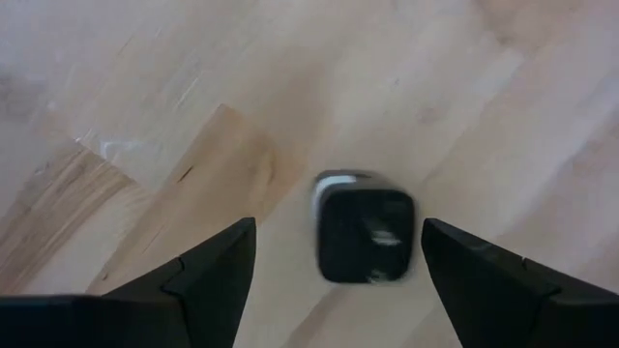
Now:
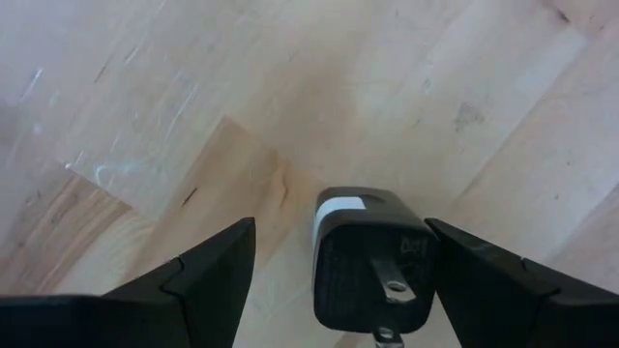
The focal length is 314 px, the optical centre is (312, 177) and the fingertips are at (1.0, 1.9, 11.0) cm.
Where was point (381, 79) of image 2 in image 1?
[357, 79]
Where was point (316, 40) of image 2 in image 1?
[305, 43]
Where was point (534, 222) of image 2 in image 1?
[489, 203]
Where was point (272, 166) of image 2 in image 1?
[263, 147]
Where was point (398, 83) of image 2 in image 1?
[372, 83]
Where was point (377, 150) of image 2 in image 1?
[353, 138]
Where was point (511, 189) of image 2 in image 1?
[470, 175]
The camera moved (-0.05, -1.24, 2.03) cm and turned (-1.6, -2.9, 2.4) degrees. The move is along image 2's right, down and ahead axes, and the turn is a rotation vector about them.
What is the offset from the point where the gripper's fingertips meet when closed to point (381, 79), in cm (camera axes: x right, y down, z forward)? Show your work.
Same point in image 1: (357, 79)
Lens distortion: small
With the camera's turn undone = (357, 79) rotated by (1.6, 2.9, -2.4) degrees = (369, 66)
Disparity in y = 66 - 79 = -13 px
Pixels from centre = 66 - 177 = -111 px
Depth = (focal length * move down - pixels from centre * move ahead) / disparity = (314 * (-1.24) - (-111) * 2.03) / (-13) = (-389.36 - (-225.33)) / (-13) = -164.03 / (-13) = 12.6 cm
Right of the camera = (x - centre x) * depth / focal length = (381 - 312) * 12.6 / 314 = 2.8 cm
Down from the camera = (y - centre y) * depth / focal length = (79 - 177) * 12.6 / 314 = -3.9 cm
From the fingertips = (right, down, depth) - fingertips = (2.8, -3.9, 12.6) - (1.0, 1.9, 11.0) = (1.8, -5.8, 1.6) cm
Between the fingers? no
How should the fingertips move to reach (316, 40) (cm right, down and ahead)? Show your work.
Same point in image 1: (305, 43)
Lens distortion: small
With the camera's turn undone = (305, 43) rotated by (1.6, 2.9, -2.4) degrees = (315, 33)
Disparity in y = 33 - 40 = -7 px, too small to triangulate
Depth: about 11.9 cm
Right of the camera = (x - centre x) * depth / focal length = (316 - 312) * 11.9 / 314 = 0.2 cm
Down from the camera = (y - centre y) * depth / focal length = (40 - 177) * 11.9 / 314 = -5.2 cm
From the fingertips = (right, down, depth) - fingertips = (0.2, -5.2, 11.9) - (1.0, 1.9, 11.0) = (-0.8, -7.1, 0.9) cm
Between the fingers? no
